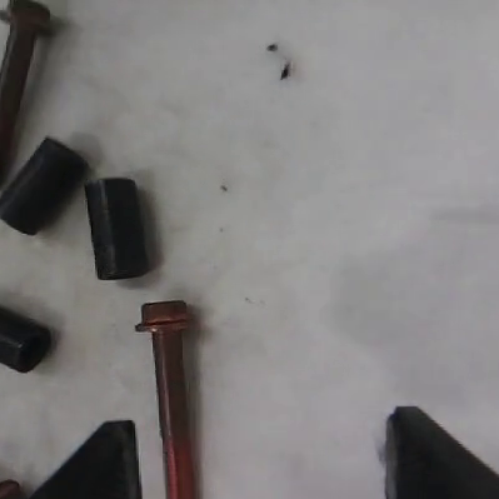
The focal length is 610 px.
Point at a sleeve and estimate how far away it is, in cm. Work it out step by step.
Location: (118, 225)
Endpoints: (111, 178), (125, 279)
Span in the image = √((125 - 111)² + (279 - 178)²) = 102 px
Real span ≈ 3.6 cm
Depth = focal length · real span / span in the image = 610 · 3.6 / 102 = 21.5 cm
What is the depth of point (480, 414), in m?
0.193
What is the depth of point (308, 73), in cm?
21.7
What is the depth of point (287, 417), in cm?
20.8
